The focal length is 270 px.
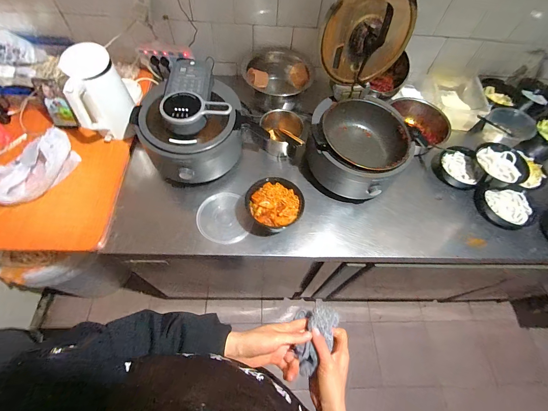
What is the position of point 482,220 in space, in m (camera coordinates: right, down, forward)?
(0.726, 0.051, 0.936)

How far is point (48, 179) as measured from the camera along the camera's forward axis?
2.663 ft

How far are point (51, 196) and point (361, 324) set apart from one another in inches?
64.24

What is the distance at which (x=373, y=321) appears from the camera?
158.9cm

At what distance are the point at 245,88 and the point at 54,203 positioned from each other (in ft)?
2.772

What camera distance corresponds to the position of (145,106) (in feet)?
2.683

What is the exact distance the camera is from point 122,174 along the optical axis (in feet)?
2.921

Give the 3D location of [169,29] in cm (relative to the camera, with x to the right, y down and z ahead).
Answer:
(-39.5, -66.6, 101.6)

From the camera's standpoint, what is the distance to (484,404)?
4.813 feet

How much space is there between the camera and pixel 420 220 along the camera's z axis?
1015 millimetres

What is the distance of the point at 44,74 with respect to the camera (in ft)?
3.301

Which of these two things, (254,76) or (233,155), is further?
(254,76)

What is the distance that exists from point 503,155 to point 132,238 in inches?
50.71

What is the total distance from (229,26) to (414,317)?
6.024 feet

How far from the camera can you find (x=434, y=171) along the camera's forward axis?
102.1 centimetres

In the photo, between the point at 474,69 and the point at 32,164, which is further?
the point at 474,69

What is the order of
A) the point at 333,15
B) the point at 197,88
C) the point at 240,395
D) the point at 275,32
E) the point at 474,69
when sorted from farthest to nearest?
the point at 474,69 → the point at 275,32 → the point at 197,88 → the point at 333,15 → the point at 240,395

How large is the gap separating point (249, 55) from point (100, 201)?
31.47 inches

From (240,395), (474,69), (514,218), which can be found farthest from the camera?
(474,69)

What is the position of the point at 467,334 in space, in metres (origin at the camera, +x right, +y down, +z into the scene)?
(1.131, 0.751, 1.569)

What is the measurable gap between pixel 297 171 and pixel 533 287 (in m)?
1.521

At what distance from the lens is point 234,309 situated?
1550 millimetres

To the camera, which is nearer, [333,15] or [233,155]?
[333,15]
